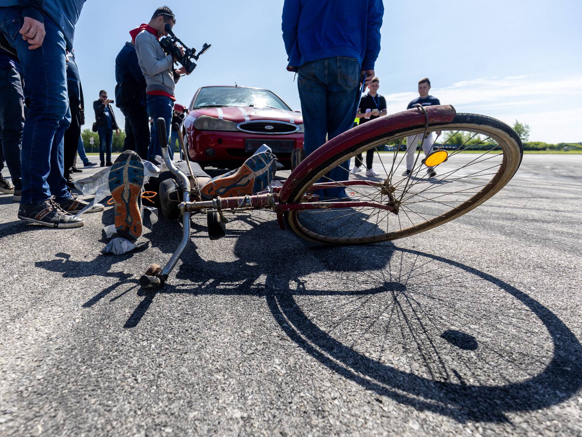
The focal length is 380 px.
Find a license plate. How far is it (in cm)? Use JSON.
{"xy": [271, 144], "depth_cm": 427.7}
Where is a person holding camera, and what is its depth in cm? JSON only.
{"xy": [157, 72], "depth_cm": 390.4}
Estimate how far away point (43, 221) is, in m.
2.683
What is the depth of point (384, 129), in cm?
180.3
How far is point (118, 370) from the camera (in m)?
1.403
